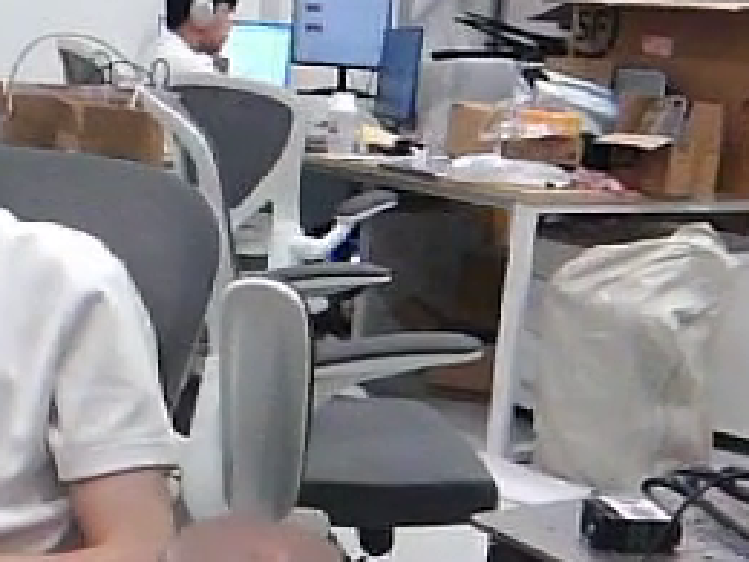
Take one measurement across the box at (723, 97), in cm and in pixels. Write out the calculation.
Real size ~ 45.3 cm
Edges: (722, 191), (726, 0)
Size in the image = sqrt((726 - 722)**2 + (191 - 0)**2) = 191 px
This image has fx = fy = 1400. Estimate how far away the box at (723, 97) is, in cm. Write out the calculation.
Depth = focal length * real size / size in the image = 1400 * 45.3 / 191 = 332.0 cm
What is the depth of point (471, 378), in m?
3.74
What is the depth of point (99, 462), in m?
1.17
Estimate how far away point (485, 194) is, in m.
3.38
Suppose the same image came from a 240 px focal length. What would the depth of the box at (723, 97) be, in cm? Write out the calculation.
Depth = focal length * real size / size in the image = 240 * 45.3 / 191 = 56.9 cm
